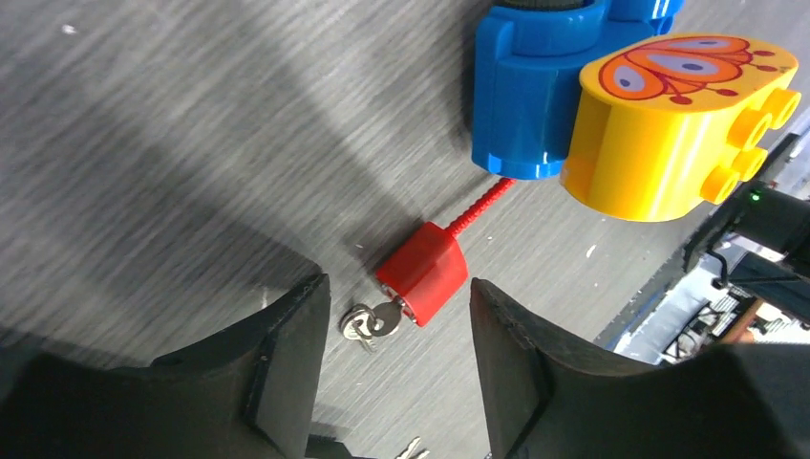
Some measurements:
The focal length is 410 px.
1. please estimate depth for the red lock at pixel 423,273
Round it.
15 centimetres.
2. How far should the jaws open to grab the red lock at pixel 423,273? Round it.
3 centimetres.
